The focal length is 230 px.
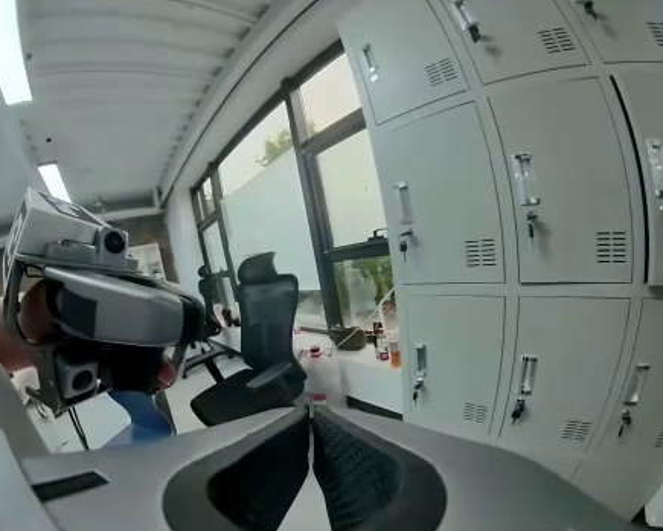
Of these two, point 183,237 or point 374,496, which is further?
point 183,237

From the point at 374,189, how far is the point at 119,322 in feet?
5.269

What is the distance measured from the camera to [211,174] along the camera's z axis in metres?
3.083

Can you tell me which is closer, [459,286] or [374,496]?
[374,496]

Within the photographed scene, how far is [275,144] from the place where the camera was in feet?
7.037

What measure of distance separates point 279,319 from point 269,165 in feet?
5.629

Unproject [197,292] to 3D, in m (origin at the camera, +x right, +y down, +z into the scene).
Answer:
(-2.323, 0.417, 3.590)

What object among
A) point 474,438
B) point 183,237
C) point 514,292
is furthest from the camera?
point 183,237

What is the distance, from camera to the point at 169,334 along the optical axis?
9.3 centimetres

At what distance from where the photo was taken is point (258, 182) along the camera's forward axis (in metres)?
2.411

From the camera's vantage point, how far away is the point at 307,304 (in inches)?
86.35

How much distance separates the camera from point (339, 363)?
143.4cm

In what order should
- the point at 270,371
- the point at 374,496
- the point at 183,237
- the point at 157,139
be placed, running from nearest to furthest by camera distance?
the point at 374,496 → the point at 270,371 → the point at 157,139 → the point at 183,237

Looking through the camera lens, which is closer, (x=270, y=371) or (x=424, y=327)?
(x=424, y=327)

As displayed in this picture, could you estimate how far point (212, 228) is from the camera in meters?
3.342

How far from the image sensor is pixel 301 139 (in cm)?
178.0

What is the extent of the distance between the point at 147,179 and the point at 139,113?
1853 millimetres

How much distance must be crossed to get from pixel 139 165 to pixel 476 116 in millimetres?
4074

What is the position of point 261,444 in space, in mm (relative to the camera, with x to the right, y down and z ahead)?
(-26, 66, 67)

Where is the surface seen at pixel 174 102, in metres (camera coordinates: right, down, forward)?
(-1.595, -1.777, 1.900)

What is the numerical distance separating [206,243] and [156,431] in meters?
3.345

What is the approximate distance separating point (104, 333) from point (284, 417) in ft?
0.309

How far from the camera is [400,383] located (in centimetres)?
115.0
